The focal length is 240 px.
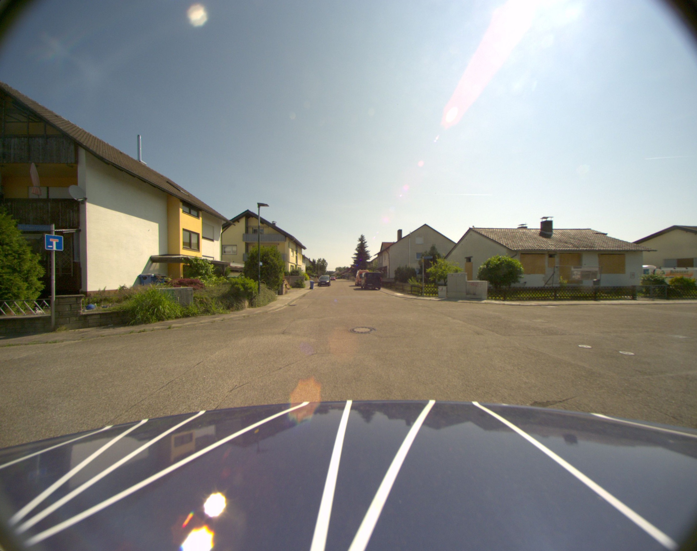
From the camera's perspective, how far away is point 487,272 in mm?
17175

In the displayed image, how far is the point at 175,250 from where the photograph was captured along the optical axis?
52.8ft

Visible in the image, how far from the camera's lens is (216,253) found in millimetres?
22602

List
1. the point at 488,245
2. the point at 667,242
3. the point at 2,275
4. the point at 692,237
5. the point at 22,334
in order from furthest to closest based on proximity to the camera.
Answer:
the point at 667,242 → the point at 692,237 → the point at 488,245 → the point at 2,275 → the point at 22,334

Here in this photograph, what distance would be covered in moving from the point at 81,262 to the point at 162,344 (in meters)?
9.00

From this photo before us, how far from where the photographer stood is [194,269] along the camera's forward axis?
49.1 feet

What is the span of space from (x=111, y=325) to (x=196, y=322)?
232cm

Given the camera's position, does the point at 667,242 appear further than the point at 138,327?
Yes

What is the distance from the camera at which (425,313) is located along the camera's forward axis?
10.3 metres

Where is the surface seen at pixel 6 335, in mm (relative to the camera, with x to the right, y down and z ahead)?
(-9869, 1634, 7038)

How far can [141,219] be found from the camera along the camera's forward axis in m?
14.0

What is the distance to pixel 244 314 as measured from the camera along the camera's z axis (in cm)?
1041

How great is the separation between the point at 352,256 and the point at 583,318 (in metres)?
65.1

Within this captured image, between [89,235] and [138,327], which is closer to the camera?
[138,327]

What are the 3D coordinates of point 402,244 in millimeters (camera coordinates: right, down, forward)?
(8836, -5708, 41340)

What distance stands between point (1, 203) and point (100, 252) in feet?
13.2

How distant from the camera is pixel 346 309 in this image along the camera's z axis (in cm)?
1202

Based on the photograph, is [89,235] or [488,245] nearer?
[89,235]

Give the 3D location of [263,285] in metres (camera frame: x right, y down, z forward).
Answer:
(-5.11, 0.45, 14.53)

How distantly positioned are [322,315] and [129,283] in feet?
36.9

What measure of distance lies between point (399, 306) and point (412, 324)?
488 cm

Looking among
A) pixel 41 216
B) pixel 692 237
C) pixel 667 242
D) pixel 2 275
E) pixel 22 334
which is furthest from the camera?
pixel 667 242

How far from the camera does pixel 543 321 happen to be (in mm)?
8545
